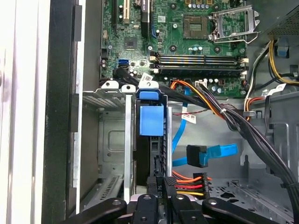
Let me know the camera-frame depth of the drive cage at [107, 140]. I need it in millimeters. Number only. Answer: 313
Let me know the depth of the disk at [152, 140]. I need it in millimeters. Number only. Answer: 167
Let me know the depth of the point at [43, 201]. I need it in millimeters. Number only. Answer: 141
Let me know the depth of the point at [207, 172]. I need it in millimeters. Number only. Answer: 318
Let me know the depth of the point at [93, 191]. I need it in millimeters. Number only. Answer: 252
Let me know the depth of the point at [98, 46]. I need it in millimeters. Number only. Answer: 276
